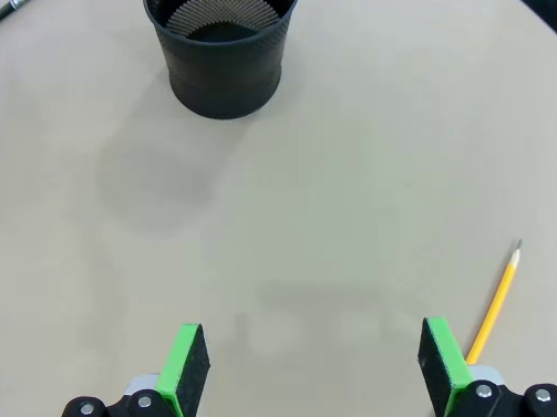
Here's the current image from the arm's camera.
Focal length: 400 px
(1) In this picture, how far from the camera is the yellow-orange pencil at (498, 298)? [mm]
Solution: Approximately 268 mm.
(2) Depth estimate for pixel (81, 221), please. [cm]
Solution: It's about 25.8 cm away.
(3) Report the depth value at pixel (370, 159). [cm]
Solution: Close to 28.3 cm.
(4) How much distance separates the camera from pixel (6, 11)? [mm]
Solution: 273 mm or so.
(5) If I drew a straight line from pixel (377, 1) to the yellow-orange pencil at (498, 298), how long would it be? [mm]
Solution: About 264 mm apart.
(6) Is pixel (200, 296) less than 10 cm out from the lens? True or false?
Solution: False
